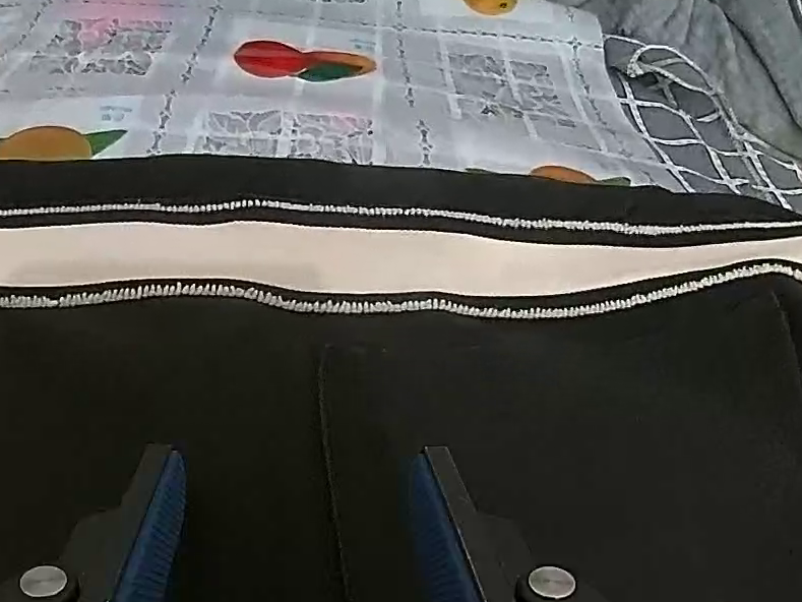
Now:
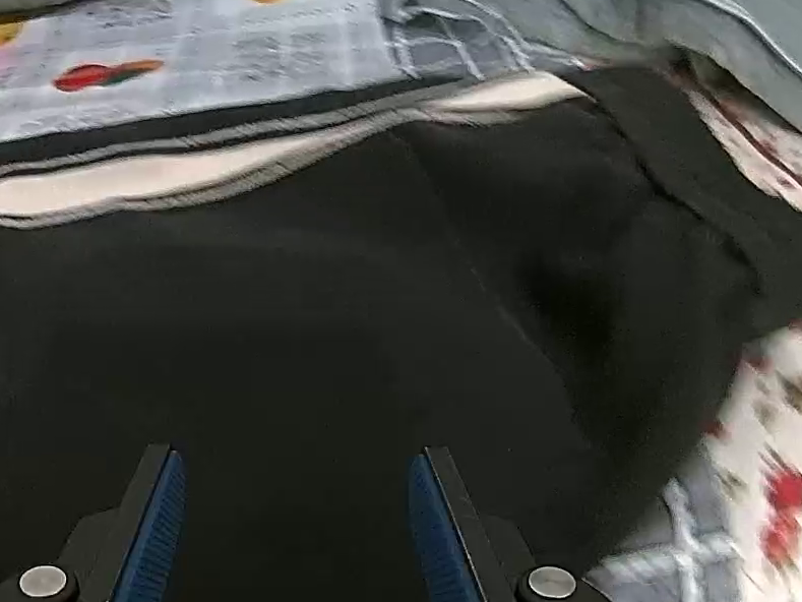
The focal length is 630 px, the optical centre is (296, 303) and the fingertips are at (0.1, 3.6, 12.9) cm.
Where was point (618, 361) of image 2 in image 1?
out of view
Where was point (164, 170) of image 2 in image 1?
[481, 258]
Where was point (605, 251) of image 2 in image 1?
out of view
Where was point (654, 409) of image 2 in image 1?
out of view
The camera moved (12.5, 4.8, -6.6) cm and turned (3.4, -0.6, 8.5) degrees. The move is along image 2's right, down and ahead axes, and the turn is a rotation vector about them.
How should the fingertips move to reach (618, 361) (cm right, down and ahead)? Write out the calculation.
In image 1: out of view, so can't triangulate
Estimated depth ≈ 14.9 cm
Right of the camera ≈ 8.4 cm
Down from the camera ≈ 1.5 cm
Offset = (right, down, depth) - fingertips = (8.4, 1.5, 14.9) - (0.1, 3.6, 12.9) = (8.3, -2.1, 2.0) cm
Is that point where the fingertips would close? no
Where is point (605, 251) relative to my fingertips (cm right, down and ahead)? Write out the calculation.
In image 1: out of view, so can't triangulate
Estimated depth ≈ 17.4 cm
Right of the camera ≈ 9.4 cm
Down from the camera ≈ -1.6 cm
Offset = (right, down, depth) - fingertips = (9.4, -1.6, 17.4) - (0.1, 3.6, 12.9) = (9.3, -5.2, 4.5) cm
Is that point where the fingertips would close? no
